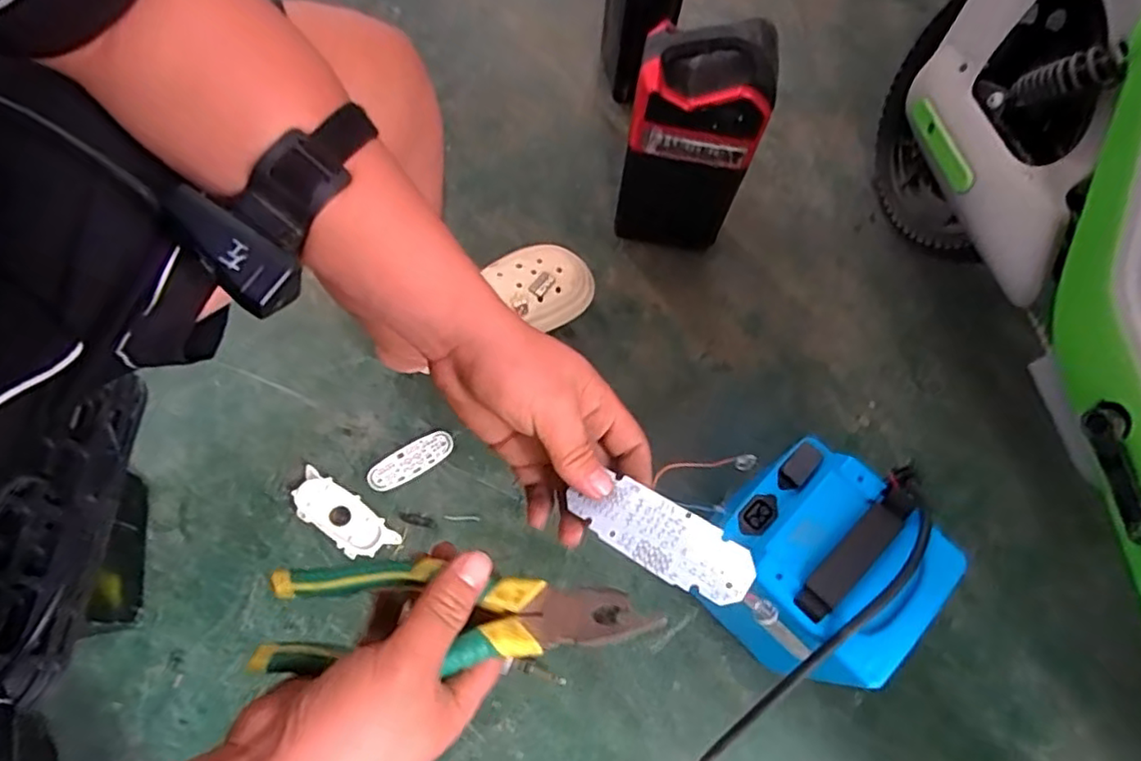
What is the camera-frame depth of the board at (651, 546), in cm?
33.2
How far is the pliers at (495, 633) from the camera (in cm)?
31.3
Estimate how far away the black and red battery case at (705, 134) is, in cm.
81.4
